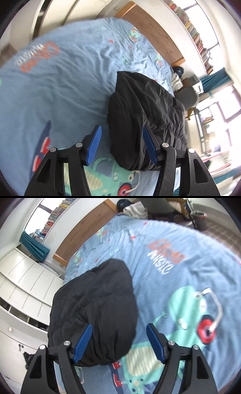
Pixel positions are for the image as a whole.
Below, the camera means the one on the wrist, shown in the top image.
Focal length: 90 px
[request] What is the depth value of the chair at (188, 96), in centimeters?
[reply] Estimated at 133.7 cm.
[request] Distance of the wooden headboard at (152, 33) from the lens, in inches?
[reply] About 48.7 in.
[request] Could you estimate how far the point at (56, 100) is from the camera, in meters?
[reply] 0.230 m.
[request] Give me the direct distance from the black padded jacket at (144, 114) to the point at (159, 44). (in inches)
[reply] That's roughly 67.0 in.
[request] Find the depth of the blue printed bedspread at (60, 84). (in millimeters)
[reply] 252 mm or so.
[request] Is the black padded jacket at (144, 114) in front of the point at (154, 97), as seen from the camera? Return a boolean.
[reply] True
